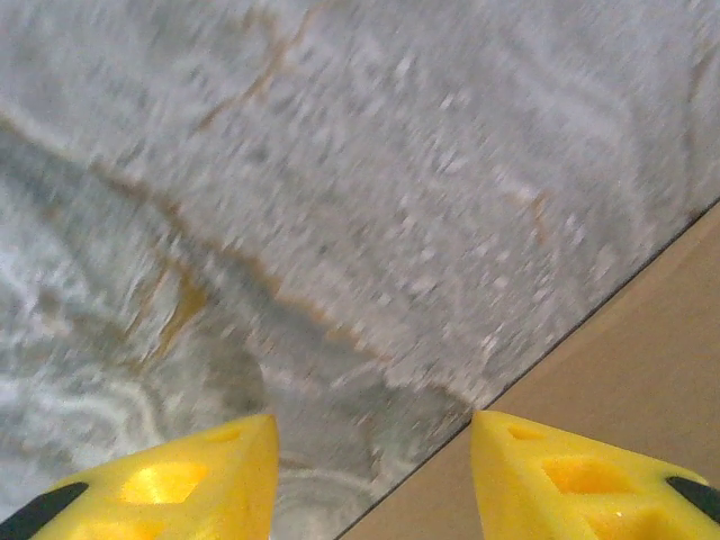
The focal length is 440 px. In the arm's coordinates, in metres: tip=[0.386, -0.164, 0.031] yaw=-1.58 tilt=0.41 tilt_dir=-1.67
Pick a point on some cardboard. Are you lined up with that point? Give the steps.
Cardboard: pixel (631, 383)
Where the gripper would land: (346, 390)
Error right in the picture ≈ 0.084 m
Error up in the picture ≈ -0.016 m
Picture right, in the arm's axes = (cos(yaw), sin(yaw)) = (cos(-1.58), sin(-1.58)) = (-0.009, -1.000)
Picture up, in the arm's axes = (-sin(yaw), cos(yaw)) = (1.000, -0.009)
Move = error right × picture right + error up × picture up = 0.084 × (-0.009, -1.000) + (-0.016) × (1.000, -0.009) = (-0.017, -0.084) m
Target = tip + move = (0.386, -0.164) + (-0.017, -0.084) = (0.369, -0.248) m
Length of the move = √((-0.017)² + (-0.084)²) = 0.086 m
Lined up (within 0.02 m)? 0.086 ≥ 0.02, so no
